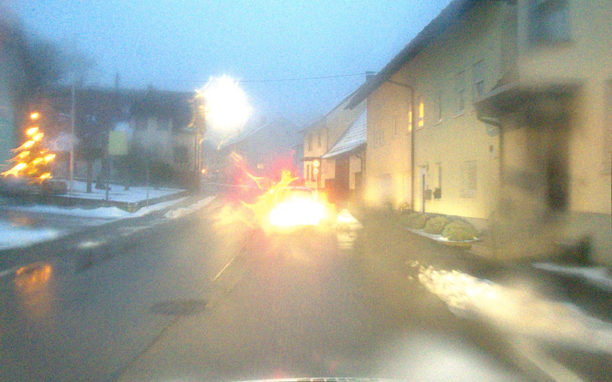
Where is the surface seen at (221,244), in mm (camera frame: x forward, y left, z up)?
(12922, 2256, -1360)

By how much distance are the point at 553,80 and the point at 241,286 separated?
7.52 meters

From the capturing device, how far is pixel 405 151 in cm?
2272

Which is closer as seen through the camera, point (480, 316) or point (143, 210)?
point (480, 316)

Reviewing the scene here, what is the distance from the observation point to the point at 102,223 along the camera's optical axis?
18.5m

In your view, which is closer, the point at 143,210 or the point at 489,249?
the point at 489,249

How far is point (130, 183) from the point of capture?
43476 mm

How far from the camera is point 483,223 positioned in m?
15.0

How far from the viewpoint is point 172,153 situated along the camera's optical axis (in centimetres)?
4869

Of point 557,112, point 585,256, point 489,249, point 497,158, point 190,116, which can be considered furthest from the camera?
point 190,116

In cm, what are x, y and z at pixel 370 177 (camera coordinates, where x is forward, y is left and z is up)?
(2976, -344, 58)

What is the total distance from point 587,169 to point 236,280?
7.27 metres

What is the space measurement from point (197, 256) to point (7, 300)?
4.41 meters

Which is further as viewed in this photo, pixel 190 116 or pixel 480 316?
pixel 190 116

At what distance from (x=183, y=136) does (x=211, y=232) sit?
114 ft

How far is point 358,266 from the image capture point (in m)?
9.63

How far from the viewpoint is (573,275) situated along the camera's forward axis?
8.58 metres

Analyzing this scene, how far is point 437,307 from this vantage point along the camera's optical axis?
262 inches

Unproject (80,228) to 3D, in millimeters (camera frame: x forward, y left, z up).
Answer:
(16356, 7313, -1223)

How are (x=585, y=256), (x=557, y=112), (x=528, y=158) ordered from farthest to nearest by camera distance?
1. (x=528, y=158)
2. (x=557, y=112)
3. (x=585, y=256)

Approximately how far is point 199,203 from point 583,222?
76.3ft

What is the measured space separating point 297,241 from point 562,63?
8300mm

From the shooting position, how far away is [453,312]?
22.7ft
